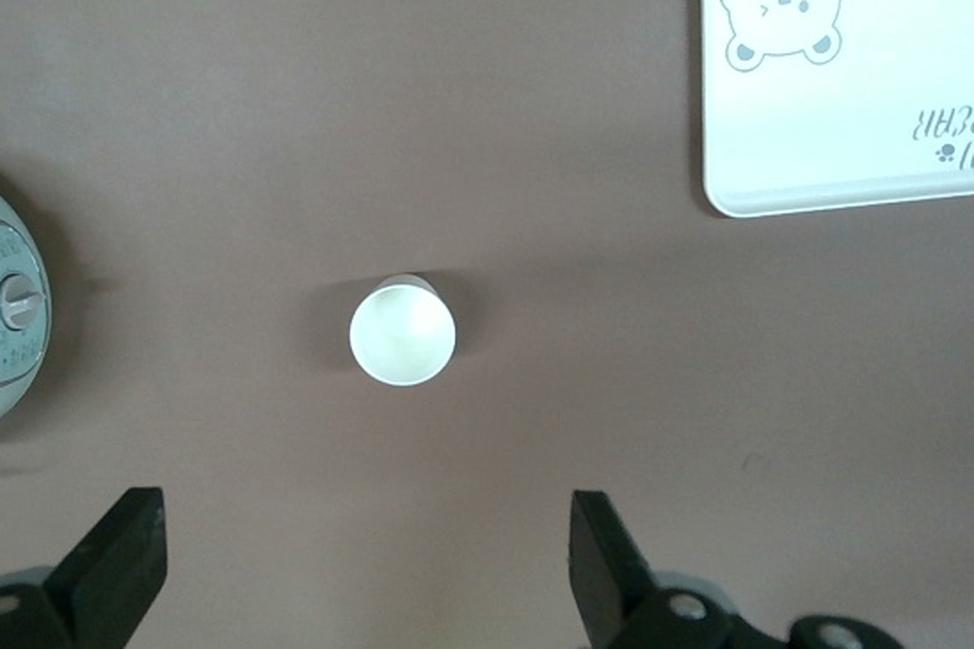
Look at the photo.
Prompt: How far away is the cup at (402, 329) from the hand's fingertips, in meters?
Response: It measures 0.337 meters.

